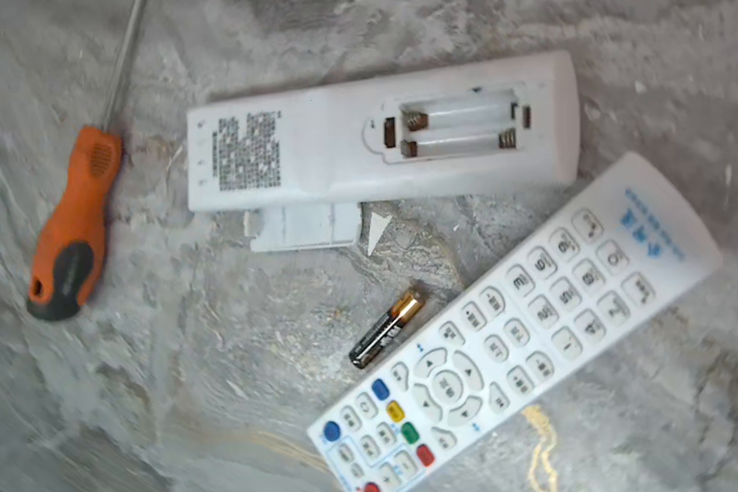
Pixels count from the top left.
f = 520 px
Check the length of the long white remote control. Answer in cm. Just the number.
17.9

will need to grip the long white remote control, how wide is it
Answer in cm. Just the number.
4.8

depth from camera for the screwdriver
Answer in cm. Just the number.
27.4

